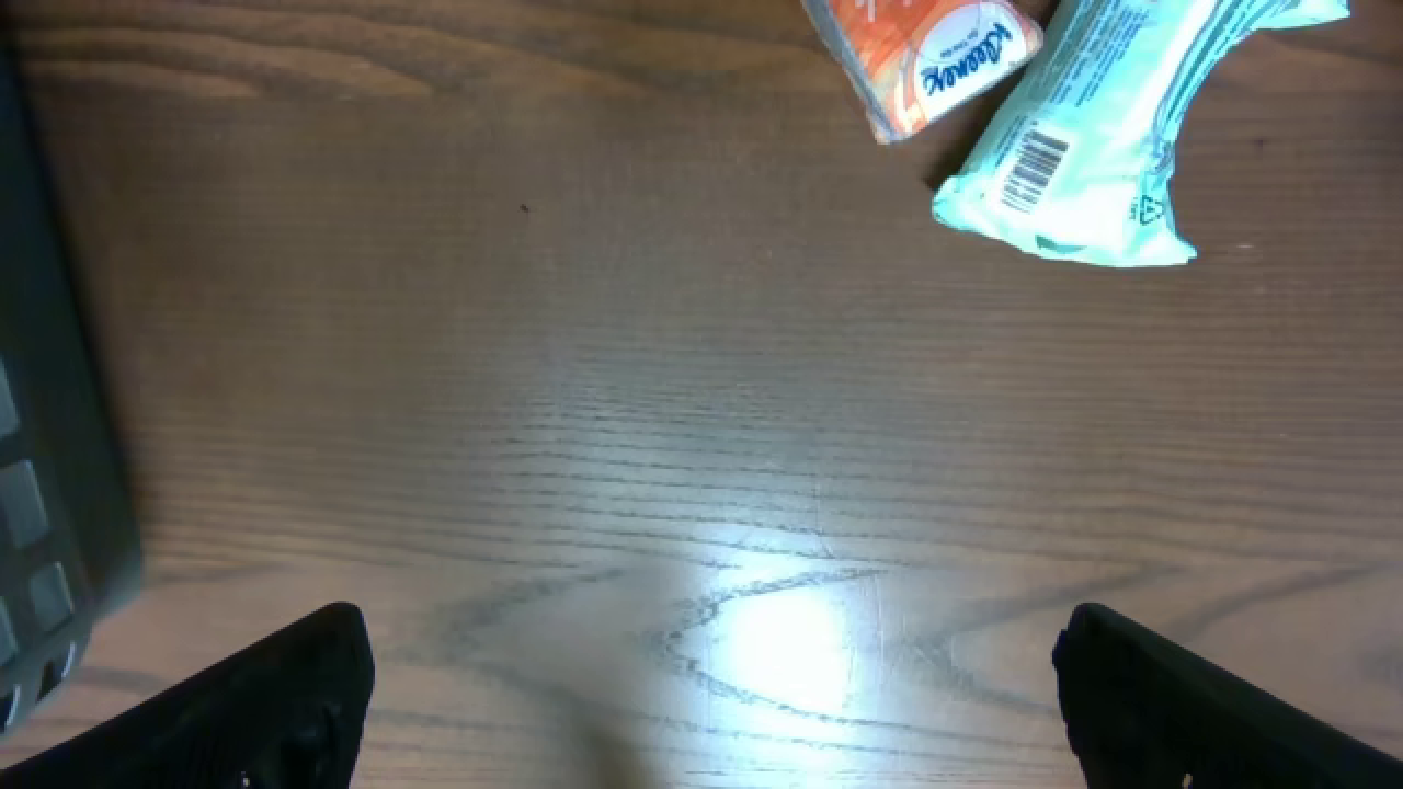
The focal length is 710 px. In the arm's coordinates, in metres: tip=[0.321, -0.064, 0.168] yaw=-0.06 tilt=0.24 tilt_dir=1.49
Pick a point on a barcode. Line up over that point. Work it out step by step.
Barcode: at (1040, 150)
Where the gripper would land: (701, 383)
Offset right in the picture ≈ 0.102 m
Offset up in the picture ≈ 0.082 m
Picture right, in the arm's axes = (cos(yaw), sin(yaw)) = (cos(-0.06), sin(-0.06)) = (0.998, -0.060)
Picture up, in the arm's axes = (-sin(yaw), cos(yaw)) = (0.060, 0.998)
Move = offset right × picture right + offset up × picture up = 0.102 × (0.998, -0.060) + 0.082 × (0.060, 0.998) = (0.107, 0.076) m
New position = tip + move = (0.321, -0.064) + (0.107, 0.076) = (0.428, 0.012) m
Length of the move = √(0.107² + 0.076²) = 0.131 m
Lined up already (within 0.02 m)? 0.131 ≥ 0.02, so no
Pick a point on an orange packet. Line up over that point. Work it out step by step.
Orange packet: at (924, 51)
Where the gripper would land: (701, 383)
Offset right in the picture ≈ 0.064 m
Offset up in the picture ≈ 0.109 m
Picture right, in the arm's axes = (cos(yaw), sin(yaw)) = (cos(-0.06), sin(-0.06)) = (0.998, -0.060)
Picture up, in the arm's axes = (-sin(yaw), cos(yaw)) = (0.060, 0.998)
Move = offset right × picture right + offset up × picture up = 0.064 × (0.998, -0.060) + 0.109 × (0.060, 0.998) = (0.070, 0.105) m
New position = tip + move = (0.321, -0.064) + (0.070, 0.105) = (0.391, 0.041) m
Length of the move = √(0.070² + 0.105²) = 0.126 m
Lined up already (within 0.02 m)? 0.126 ≥ 0.02, so no
